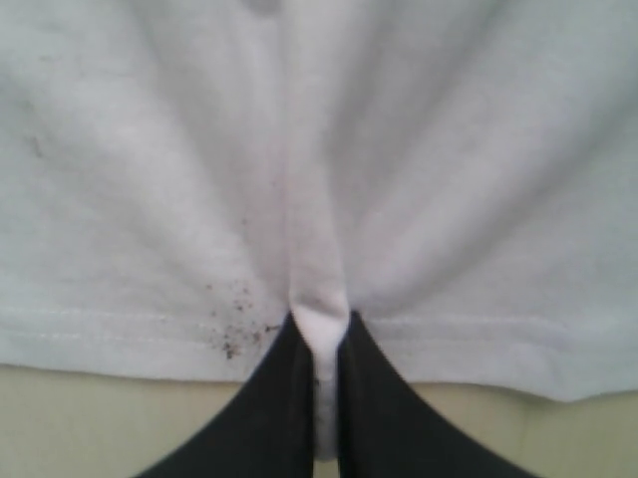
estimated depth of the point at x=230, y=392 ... 13 cm
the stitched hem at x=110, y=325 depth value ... 12 cm
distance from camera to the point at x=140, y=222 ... 11 cm
